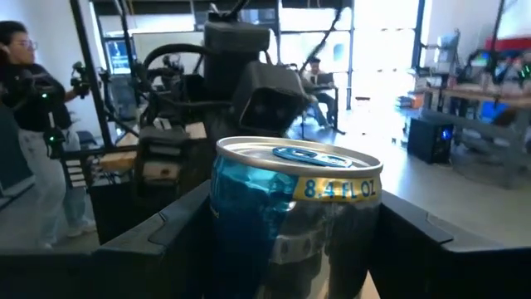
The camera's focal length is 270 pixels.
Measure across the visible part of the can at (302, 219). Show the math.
Physical size ≈ 4.7 cm
Edge pixels: (213, 216), (376, 222)
Size in the image = √((376 - 213)² + (222 - 216)²) = 163 px
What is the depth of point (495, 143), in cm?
303.9
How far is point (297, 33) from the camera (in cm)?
407.4
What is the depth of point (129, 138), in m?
1.757
